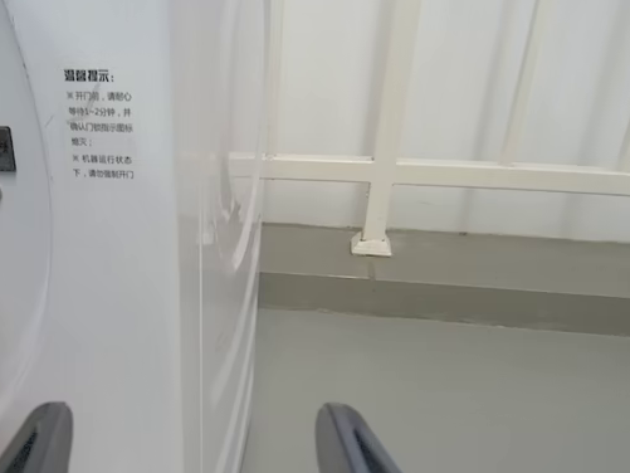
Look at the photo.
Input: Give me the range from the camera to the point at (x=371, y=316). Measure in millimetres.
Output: It's roughly 1218 millimetres from the lens.
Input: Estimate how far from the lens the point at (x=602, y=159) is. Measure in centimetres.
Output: I'd estimate 135.3 centimetres.
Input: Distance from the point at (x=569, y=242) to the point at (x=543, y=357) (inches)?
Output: It's about 15.1 inches.
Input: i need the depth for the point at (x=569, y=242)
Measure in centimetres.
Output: I'd say 143.6 centimetres.
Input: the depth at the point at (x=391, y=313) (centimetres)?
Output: The camera is 121.4 centimetres from the point at (x=391, y=313).
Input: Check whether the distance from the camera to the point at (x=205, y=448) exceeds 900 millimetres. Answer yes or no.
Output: No
